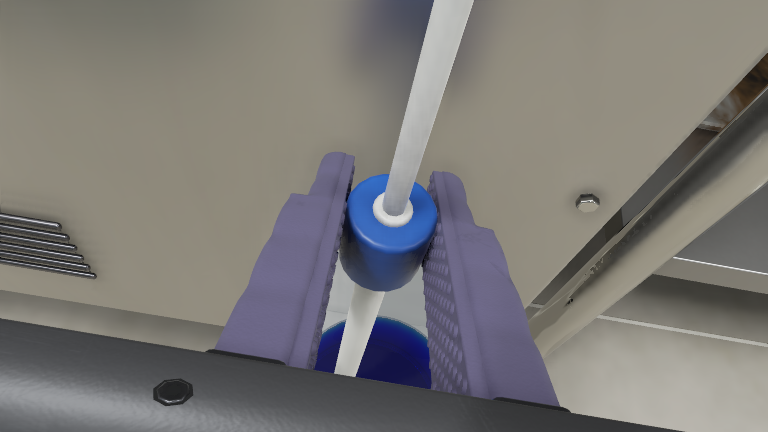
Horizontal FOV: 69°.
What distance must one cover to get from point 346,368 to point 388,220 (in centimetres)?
14.8

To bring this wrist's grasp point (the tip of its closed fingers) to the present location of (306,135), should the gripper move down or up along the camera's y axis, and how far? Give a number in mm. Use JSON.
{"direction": "up", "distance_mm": 25}

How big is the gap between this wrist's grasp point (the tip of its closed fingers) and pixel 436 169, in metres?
0.04

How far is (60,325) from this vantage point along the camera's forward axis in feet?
1.93

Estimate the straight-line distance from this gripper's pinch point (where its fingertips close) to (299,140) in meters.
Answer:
0.06

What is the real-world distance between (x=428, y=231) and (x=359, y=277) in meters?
0.03

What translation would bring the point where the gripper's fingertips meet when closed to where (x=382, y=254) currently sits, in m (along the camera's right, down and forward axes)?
(-0.002, 0.020, -0.047)

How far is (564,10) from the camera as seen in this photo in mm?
171

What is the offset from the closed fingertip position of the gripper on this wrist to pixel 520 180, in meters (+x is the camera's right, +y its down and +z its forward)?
(0.058, -0.007, 0.037)

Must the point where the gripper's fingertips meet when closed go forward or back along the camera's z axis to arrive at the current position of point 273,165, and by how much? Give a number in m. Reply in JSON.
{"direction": "forward", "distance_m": 0.049}

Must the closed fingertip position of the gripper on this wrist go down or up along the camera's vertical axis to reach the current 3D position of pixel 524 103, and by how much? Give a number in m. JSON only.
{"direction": "up", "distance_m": 0.033}

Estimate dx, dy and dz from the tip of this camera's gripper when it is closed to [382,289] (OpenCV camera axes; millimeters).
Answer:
(-2, 32, -27)

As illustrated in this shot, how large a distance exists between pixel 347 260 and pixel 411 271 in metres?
0.02

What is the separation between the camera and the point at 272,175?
0.868 ft

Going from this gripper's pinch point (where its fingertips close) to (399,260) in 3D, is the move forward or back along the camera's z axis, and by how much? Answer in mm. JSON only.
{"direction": "back", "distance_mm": 44}

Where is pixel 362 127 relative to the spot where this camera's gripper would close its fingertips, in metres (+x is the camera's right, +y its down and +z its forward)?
(-0.010, -0.027, 0.020)

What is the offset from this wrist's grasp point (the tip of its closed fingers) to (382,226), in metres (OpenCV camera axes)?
(-0.002, 0.012, -0.046)

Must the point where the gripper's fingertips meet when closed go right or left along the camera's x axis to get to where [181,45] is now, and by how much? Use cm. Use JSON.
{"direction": "left", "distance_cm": 7.4}

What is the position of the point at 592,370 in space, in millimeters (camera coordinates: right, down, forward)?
(240, 178, 646)

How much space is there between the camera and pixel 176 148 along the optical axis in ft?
0.84
